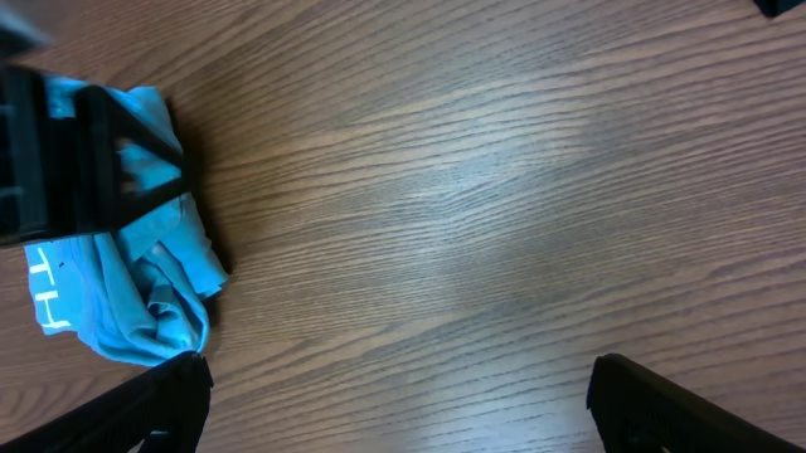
| fingertips → the cloth at pixel x=121, y=283 | 0.294 meters |
